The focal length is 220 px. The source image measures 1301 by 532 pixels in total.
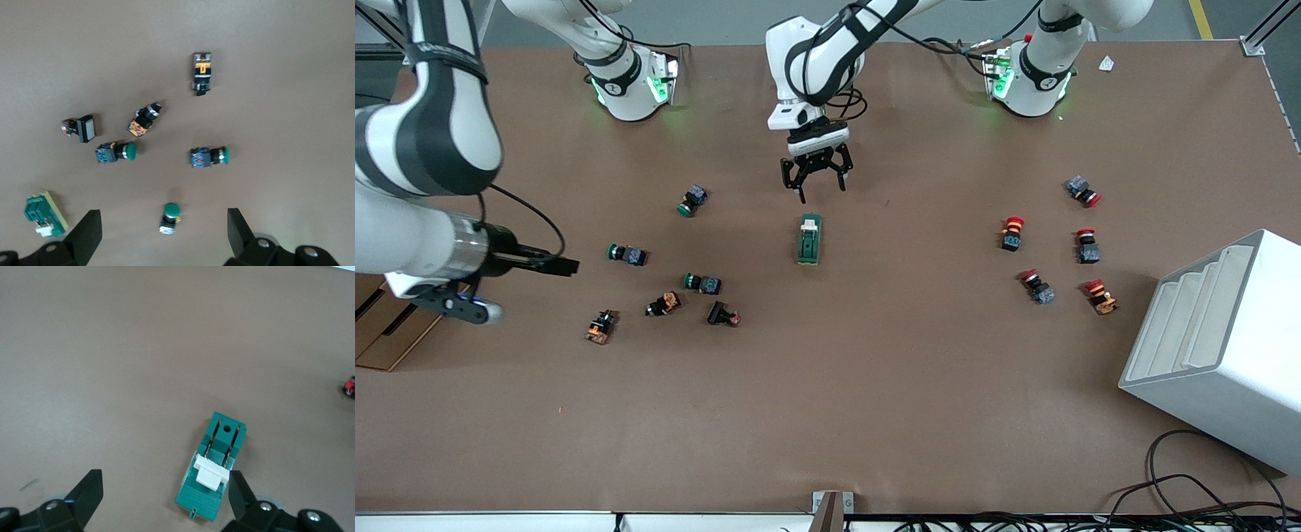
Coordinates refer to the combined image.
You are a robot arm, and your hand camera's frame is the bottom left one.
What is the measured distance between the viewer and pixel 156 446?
0.275 metres

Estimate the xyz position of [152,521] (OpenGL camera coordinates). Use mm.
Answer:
(-28, -130, -230)

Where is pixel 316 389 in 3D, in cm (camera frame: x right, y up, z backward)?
(21.4, 1.9, -33.3)

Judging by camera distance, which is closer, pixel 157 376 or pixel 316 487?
pixel 316 487

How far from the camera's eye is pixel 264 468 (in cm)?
26.6

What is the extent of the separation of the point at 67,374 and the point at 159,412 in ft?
0.503

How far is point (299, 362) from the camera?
36.0 centimetres

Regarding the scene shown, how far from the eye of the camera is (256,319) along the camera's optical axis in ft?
1.348

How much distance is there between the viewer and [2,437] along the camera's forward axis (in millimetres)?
270

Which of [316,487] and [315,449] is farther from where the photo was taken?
[315,449]

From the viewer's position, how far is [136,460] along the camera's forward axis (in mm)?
264

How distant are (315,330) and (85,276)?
48.1cm

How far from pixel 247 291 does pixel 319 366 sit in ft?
0.734

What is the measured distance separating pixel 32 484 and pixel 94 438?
0.081 metres

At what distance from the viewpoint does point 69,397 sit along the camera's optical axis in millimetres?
304

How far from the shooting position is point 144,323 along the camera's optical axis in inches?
15.35

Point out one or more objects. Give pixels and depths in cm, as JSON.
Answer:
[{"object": "switch", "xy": [215, 475], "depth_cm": 21.5}]

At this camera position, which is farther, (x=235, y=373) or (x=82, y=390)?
(x=235, y=373)
